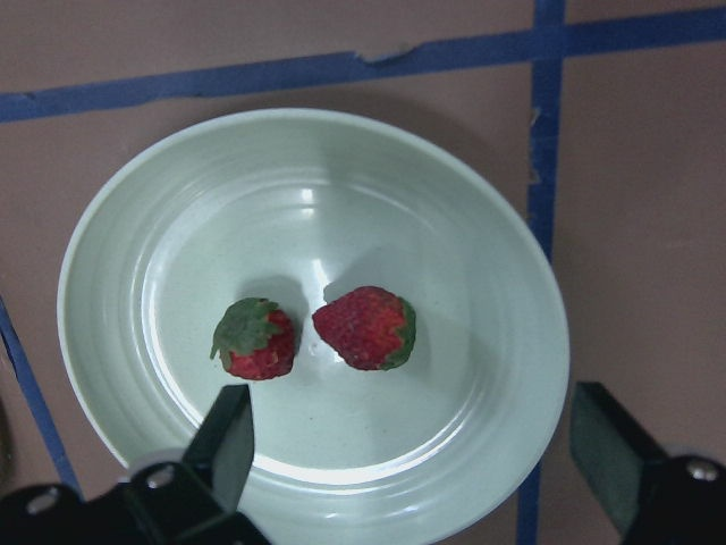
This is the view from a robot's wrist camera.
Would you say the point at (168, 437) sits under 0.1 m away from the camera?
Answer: No.
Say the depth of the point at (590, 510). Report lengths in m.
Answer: 0.248
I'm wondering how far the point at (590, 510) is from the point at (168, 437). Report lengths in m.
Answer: 0.197
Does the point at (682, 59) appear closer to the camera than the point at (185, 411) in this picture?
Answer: Yes.
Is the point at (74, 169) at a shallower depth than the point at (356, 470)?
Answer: Yes.
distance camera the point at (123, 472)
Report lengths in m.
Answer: 0.270
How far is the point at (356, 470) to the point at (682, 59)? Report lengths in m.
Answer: 0.203
